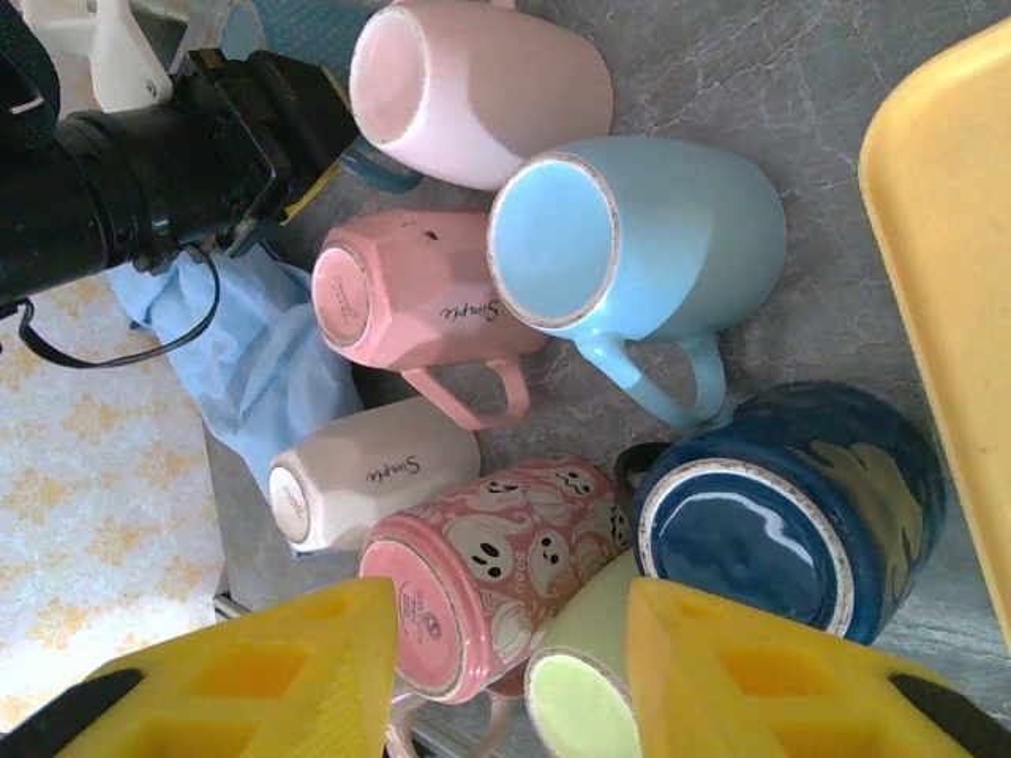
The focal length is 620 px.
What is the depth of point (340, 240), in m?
0.271
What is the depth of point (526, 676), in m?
0.247
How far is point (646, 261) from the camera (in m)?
0.192
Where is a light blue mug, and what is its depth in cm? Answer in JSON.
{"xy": [626, 237], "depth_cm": 18.6}
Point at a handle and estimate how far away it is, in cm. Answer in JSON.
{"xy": [602, 348], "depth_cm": 21.2}
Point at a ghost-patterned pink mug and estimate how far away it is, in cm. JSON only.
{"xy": [485, 559], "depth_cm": 25.8}
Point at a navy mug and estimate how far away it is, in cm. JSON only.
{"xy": [798, 509], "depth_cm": 17.9}
